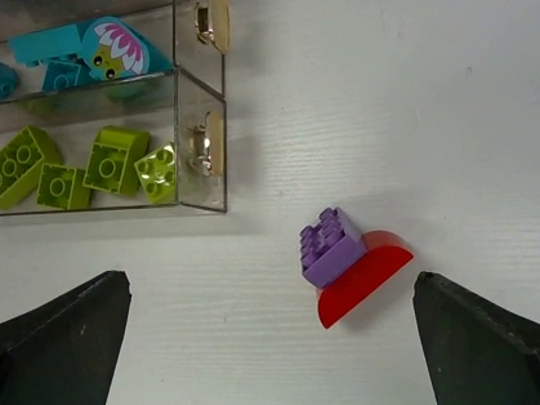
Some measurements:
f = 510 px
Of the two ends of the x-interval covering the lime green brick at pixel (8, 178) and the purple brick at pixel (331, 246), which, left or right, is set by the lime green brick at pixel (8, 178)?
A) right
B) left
B)
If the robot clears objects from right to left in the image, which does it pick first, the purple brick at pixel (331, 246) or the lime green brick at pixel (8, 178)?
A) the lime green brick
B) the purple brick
B)
